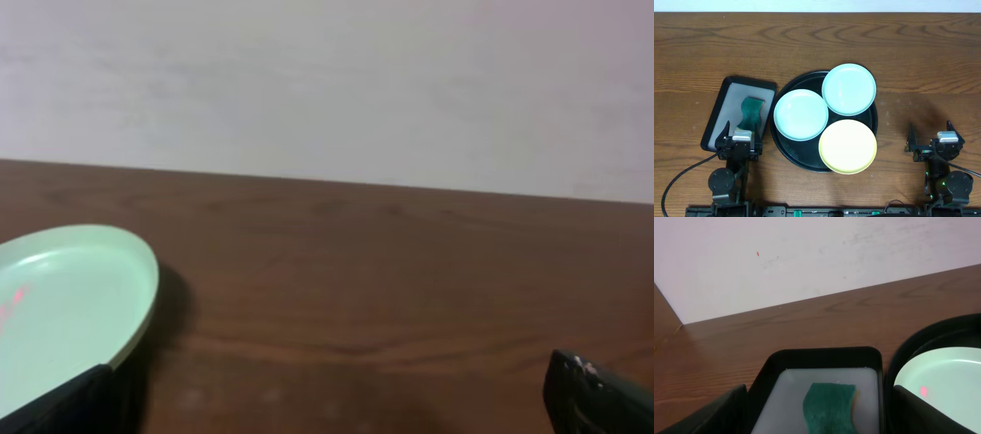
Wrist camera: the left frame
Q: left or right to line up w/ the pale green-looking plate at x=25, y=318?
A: left
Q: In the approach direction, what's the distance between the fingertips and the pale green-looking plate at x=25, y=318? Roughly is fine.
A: about 19 cm
